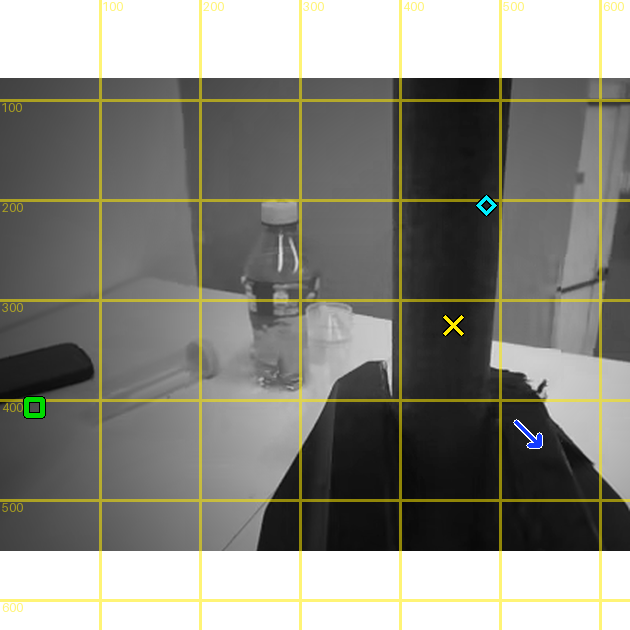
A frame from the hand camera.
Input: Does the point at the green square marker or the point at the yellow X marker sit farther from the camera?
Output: point at the green square marker
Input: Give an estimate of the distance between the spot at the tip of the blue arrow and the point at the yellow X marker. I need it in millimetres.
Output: 18
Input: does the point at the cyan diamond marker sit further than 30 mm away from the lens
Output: yes
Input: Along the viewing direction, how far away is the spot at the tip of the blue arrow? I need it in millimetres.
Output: 68
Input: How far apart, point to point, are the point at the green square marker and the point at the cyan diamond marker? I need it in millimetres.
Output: 515
